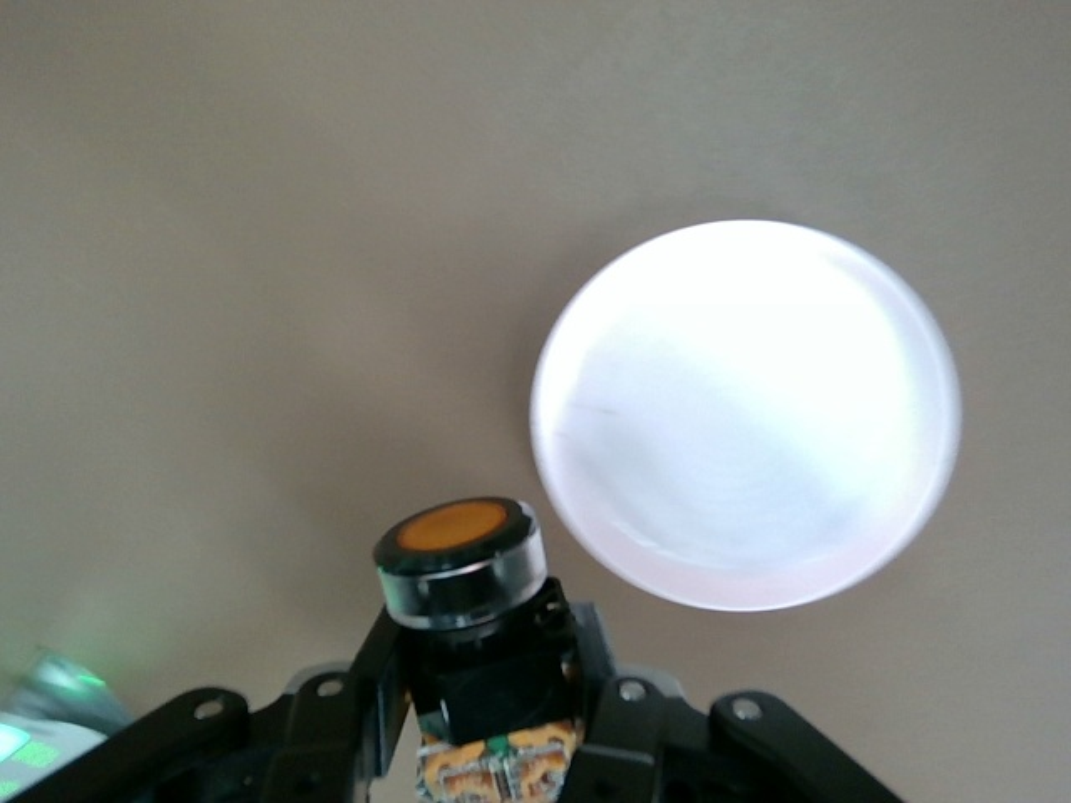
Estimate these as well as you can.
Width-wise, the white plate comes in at 18.9 cm.
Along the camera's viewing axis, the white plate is 30.7 cm out.
